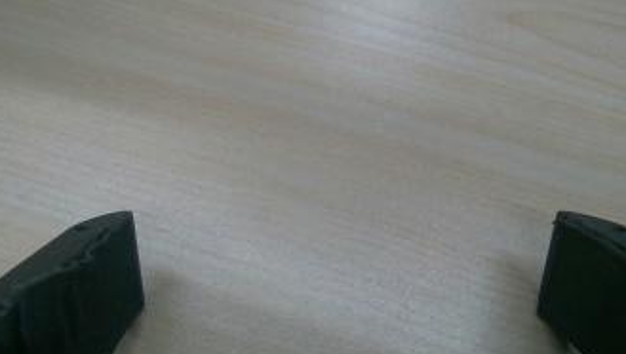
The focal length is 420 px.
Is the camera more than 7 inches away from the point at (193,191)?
No.
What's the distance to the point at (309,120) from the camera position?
About 5.0 inches.
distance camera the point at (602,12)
About 5.9 inches.
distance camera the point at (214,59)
About 5.4 inches.
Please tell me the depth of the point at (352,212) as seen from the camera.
About 4.4 inches.
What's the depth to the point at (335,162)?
About 4.7 inches.
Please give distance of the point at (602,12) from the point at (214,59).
About 5.4 inches.
